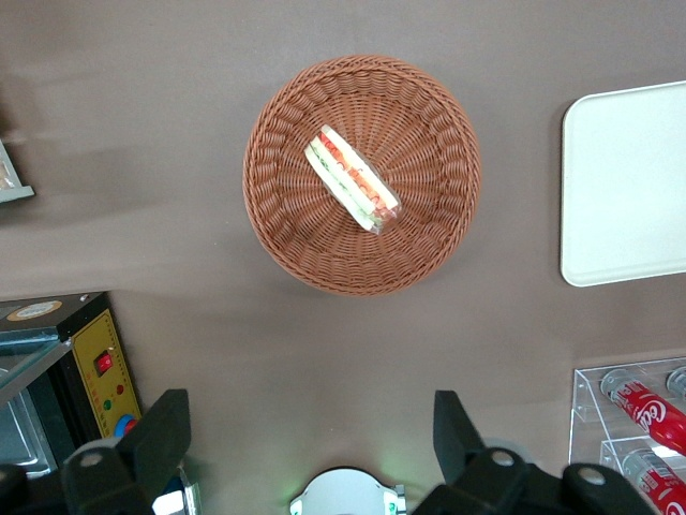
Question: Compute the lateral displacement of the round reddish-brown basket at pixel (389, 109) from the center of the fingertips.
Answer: 70 mm right, more or less.

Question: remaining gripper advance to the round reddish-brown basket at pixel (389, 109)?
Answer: 397 mm or so.

